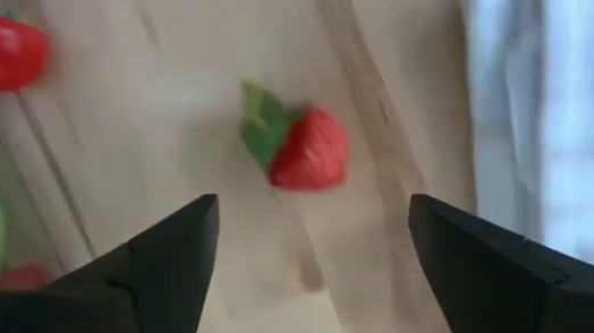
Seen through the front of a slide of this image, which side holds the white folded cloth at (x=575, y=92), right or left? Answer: right
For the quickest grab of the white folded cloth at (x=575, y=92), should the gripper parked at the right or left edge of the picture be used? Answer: right
